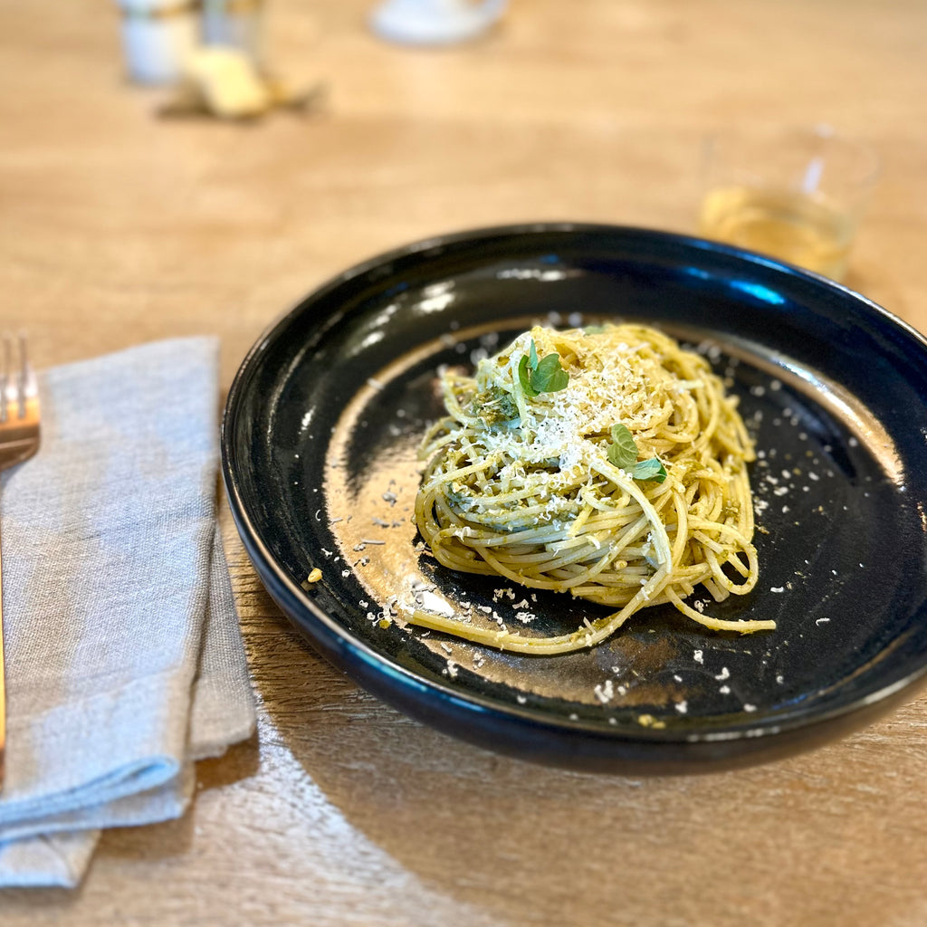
Ignore everything else; how wide is the spaghetti pasta in centimetres?
Answer: Approx. 11.2 centimeters.
Which lies at a shorter distance from the camera: the spaghetti pasta or the glass of white wine located at column 788, row 193?
Answer: The spaghetti pasta.
What gripper opening do I need for the glass of white wine located at column 788, row 193 in centimetres?
Answer: Approx. 7.9 centimeters.
I want to know how far the oregano sprig located at column 629, row 456 is from the camera. Measure in centimetres.
Answer: Approx. 44.1 centimeters.
